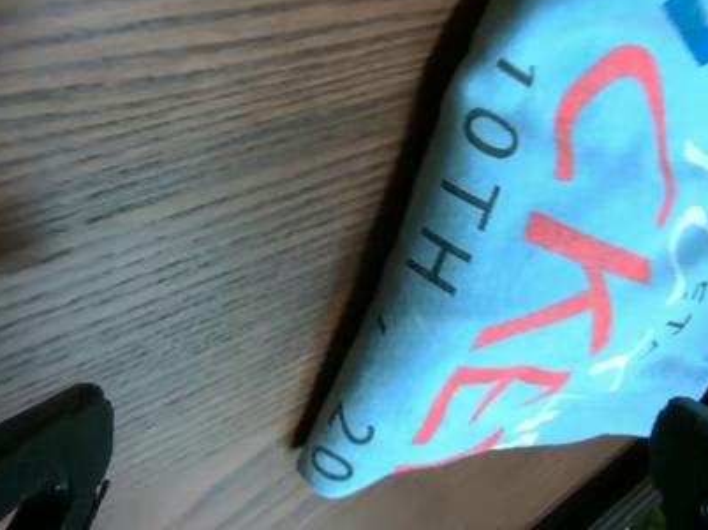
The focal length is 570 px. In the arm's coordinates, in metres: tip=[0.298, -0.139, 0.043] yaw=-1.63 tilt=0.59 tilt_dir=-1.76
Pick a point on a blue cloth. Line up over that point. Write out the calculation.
Blue cloth: pixel (694, 80)
Going straight down, the gripper lands at: (247, 252)
Gap right in the picture ≈ 0.135 m
Gap up in the picture ≈ 0.027 m
Picture right, in the arm's axes = (cos(yaw), sin(yaw)) = (cos(-1.63), sin(-1.63)) = (-0.059, -0.998)
Picture up, in the arm's axes = (-sin(yaw), cos(yaw)) = (0.998, -0.059)
Move = gap right × picture right + gap up × picture up = 0.135 × (-0.059, -0.998) + 0.027 × (0.998, -0.059) = (0.019, -0.136) m
Goal = tip + move = (0.298, -0.139) + (0.019, -0.136) = (0.317, -0.275) m
Distance to move = √(0.019² + (-0.136)²) = 0.137 m
Lined up to begin with (within 0.02 m)? 0.137 ≥ 0.02, so no
